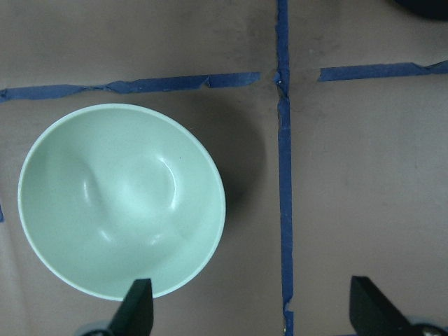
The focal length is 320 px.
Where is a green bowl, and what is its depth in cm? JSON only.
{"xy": [122, 199], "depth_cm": 26.5}
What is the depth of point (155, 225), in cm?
26.7
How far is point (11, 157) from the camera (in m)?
0.26
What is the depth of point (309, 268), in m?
0.28
